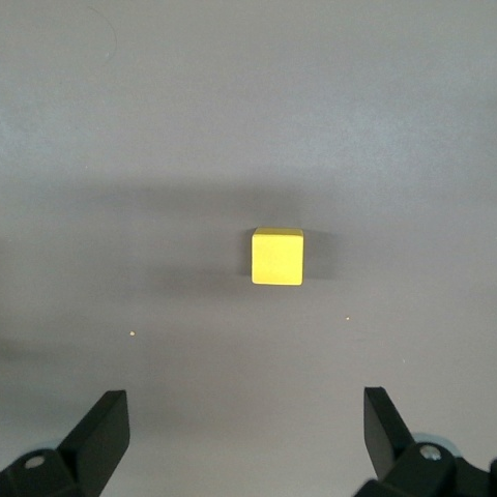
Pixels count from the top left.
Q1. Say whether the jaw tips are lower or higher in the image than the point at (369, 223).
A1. lower

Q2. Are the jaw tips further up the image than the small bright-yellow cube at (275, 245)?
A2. no

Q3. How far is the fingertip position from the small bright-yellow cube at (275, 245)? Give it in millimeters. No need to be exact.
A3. 232

